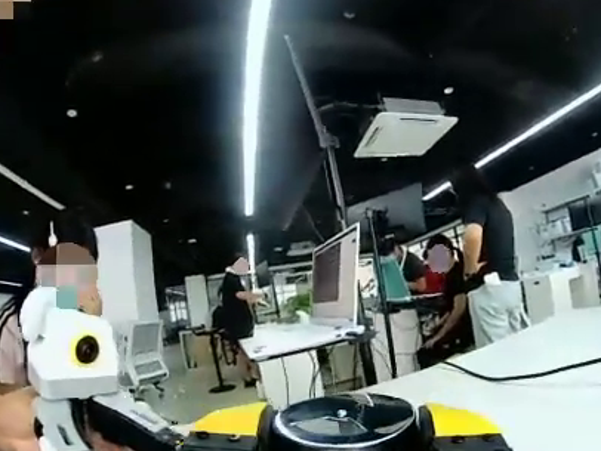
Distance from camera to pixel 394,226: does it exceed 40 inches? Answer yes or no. Yes
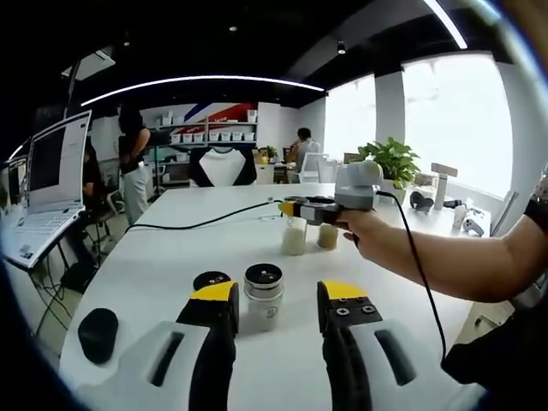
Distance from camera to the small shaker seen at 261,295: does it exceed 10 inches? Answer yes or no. No
